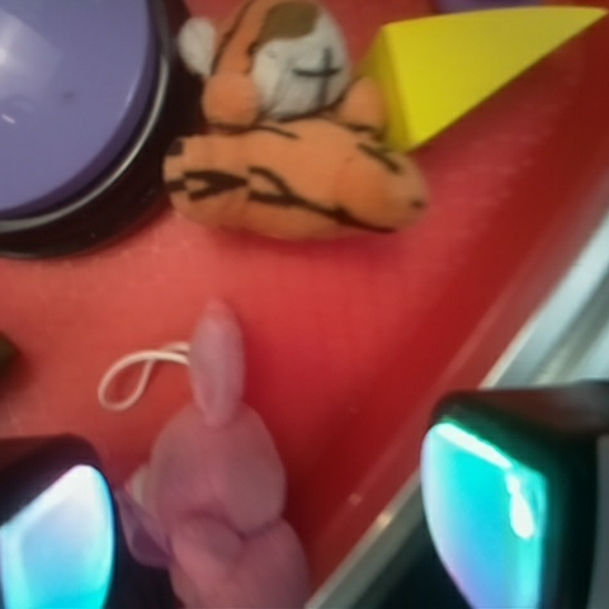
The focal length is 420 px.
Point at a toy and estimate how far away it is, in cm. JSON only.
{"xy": [202, 508], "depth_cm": 8.4}
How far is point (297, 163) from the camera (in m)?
0.087
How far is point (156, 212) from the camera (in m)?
0.112
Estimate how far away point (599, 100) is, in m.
0.111
